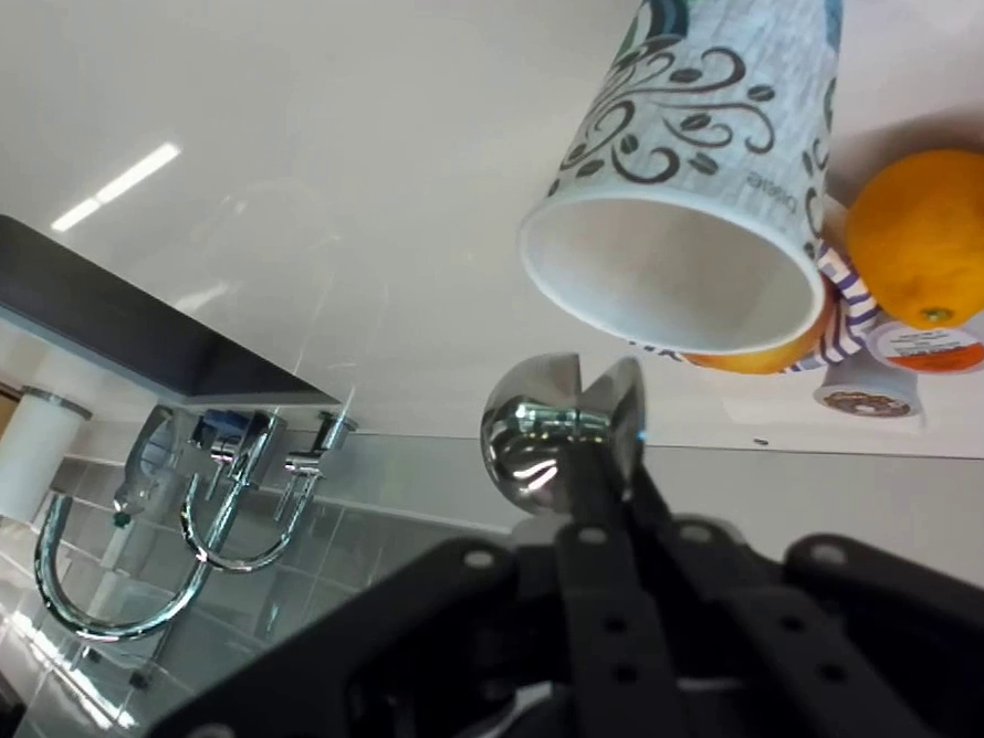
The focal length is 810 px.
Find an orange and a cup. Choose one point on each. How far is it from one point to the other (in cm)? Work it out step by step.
Orange: at (943, 217), depth ≈ 27.9 cm
Cup: at (668, 235), depth ≈ 26.2 cm
Offset in the image plane ≈ 10.0 cm
Depth offset = 27.9 − 26.2 = 1.7 cm
Straight-line distance = √(offset in the image plane² + depth offset²) = √(10.0² + 1.7²) = 10.1 cm
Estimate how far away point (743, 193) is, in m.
0.198
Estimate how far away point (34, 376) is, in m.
1.337
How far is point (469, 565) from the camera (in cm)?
11.8
